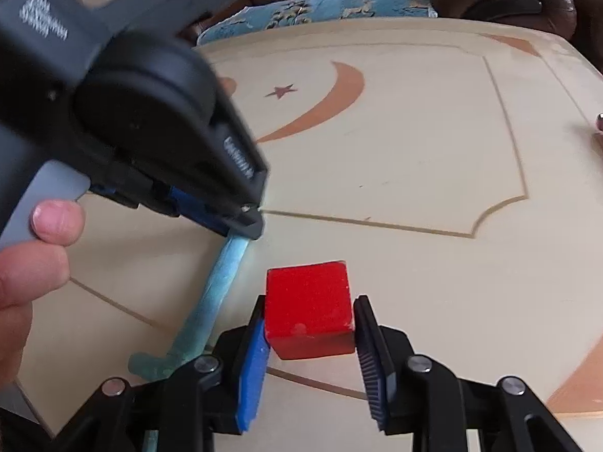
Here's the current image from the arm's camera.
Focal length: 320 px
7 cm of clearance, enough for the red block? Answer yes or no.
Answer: yes
